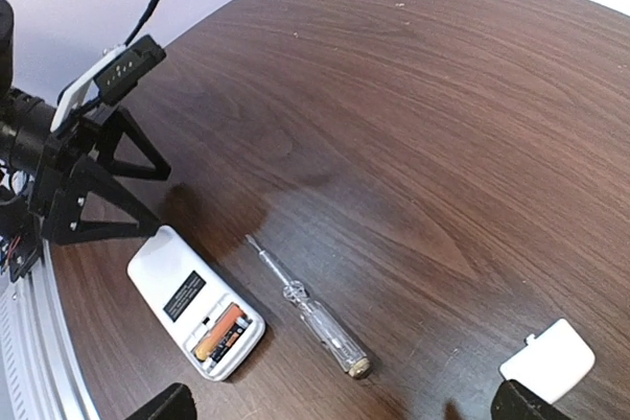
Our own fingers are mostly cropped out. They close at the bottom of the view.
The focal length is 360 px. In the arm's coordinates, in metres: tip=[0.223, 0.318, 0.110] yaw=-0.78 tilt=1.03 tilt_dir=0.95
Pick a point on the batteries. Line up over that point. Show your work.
Batteries: pixel (223, 339)
Going straight down, the gripper lands at: (392, 417)
Gap right in the image ≈ -0.099 m
Gap up in the image ≈ 0.047 m
Image right, in the arm's axes = (cos(yaw), sin(yaw)) = (cos(-0.78), sin(-0.78)) = (0.711, -0.703)
Image up, in the arm's axes = (-sin(yaw), cos(yaw)) = (0.703, 0.711)
Move = gap right * image right + gap up * image up = -0.099 * (0.711, -0.703) + 0.047 * (0.703, 0.711) = (-0.037, 0.103) m
New position = tip + move = (0.223, 0.318) + (-0.037, 0.103) = (0.186, 0.421) m
Length of the move = sqrt((-0.037)^2 + 0.103^2) = 0.109 m
Lined up to begin with (within 0.02 m)? 0.109 >= 0.02, so no
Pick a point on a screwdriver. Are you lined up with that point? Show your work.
Screwdriver: pixel (310, 310)
Going straight down, the gripper lands at: (392, 417)
Gap right in the image ≈ -0.043 m
Gap up in the image ≈ 0.065 m
Image right, in the arm's axes = (cos(yaw), sin(yaw)) = (cos(-0.78), sin(-0.78)) = (0.711, -0.703)
Image up, in the arm's axes = (-sin(yaw), cos(yaw)) = (0.703, 0.711)
Move = gap right * image right + gap up * image up = -0.043 * (0.711, -0.703) + 0.065 * (0.703, 0.711) = (0.015, 0.076) m
New position = tip + move = (0.223, 0.318) + (0.015, 0.076) = (0.238, 0.394) m
Length of the move = sqrt(0.015^2 + 0.076^2) = 0.077 m
Lined up (within 0.02 m)? 0.077 >= 0.02, so no
